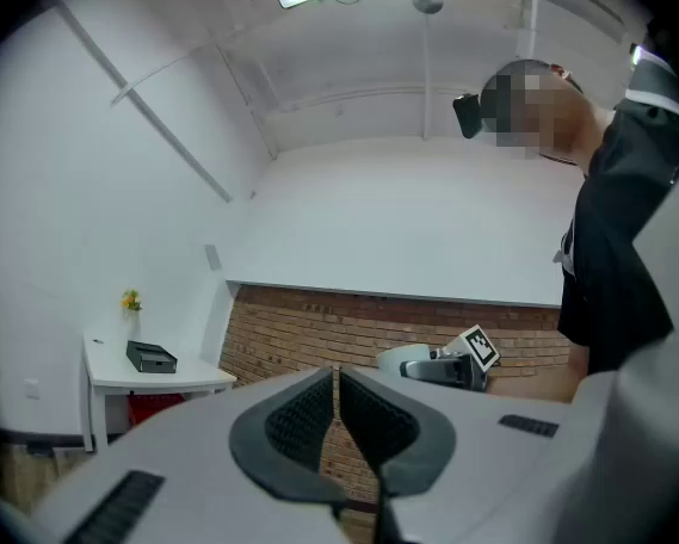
[request] depth from camera for the spot at [487, 181]
Report lengths in m.
[reply] 1.10 metres
[request] Looking at this photo, what's the depth of the spot at [469, 141]? Report lengths in m.
[reply] 1.34 metres
[request] How far does the camera sit from the spot at [402, 263]? Report lengths in m.
[reply] 1.01 metres
[request] How far into the scene is the spot at [297, 185], counting from the camera? Report lengths in m.
[reply] 1.55 metres
[request] Q: distance between the spot at [469, 141] and the spot at [402, 263]? Report lengths in m.
[reply] 1.57 metres
[request] The spot at [220, 154] — depth? Report lengths in m.
[reply] 1.24 metres
